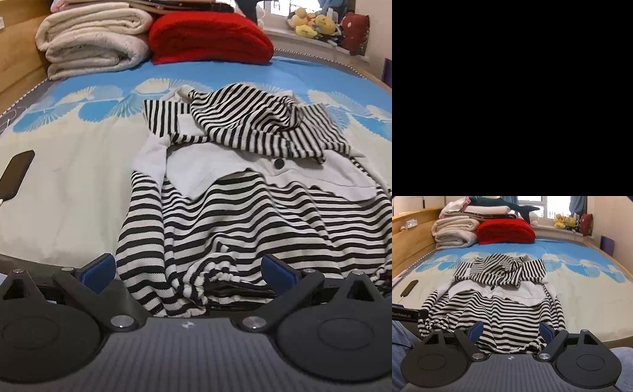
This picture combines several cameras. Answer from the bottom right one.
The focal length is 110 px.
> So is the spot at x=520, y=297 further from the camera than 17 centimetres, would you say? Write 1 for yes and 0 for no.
1
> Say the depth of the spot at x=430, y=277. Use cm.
I'd say 57.9 centimetres.
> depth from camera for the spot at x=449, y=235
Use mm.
The spot at x=449, y=235 sits about 972 millimetres away.
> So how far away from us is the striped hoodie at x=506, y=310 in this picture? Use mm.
The depth is 355 millimetres.
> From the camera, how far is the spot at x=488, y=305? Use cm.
Close to 37.5 centimetres.
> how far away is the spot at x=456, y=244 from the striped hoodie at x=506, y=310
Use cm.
108.3 centimetres or so.
